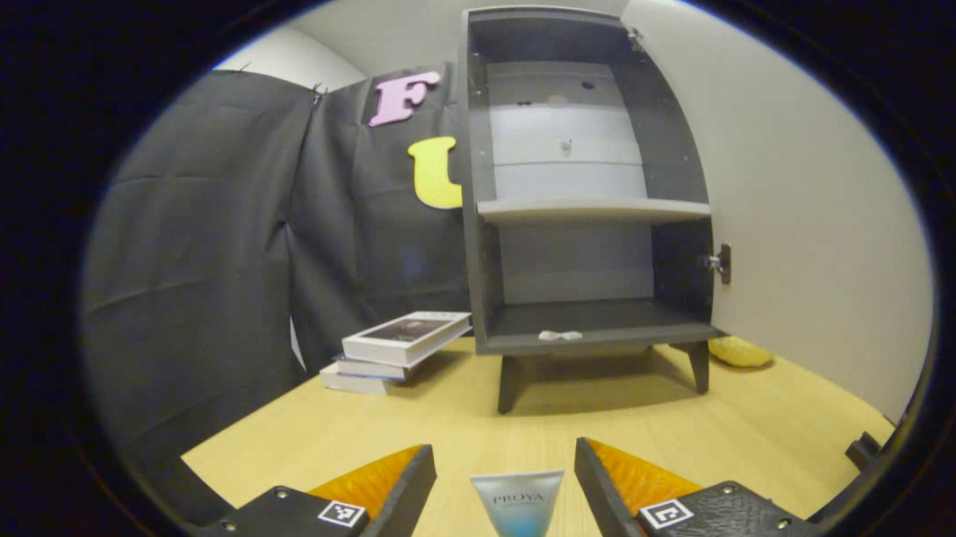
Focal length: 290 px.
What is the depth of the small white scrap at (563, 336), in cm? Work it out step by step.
True size ~ 6.6 cm
Edges: (537, 336), (582, 336)
Size in the image = 582 - 537 = 45 px
Distance = focal length * true size / size in the image = 290 * 6.6 / 45 = 42.5 cm
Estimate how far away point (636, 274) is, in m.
0.637
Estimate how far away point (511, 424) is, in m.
0.416
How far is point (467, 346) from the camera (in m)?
0.812
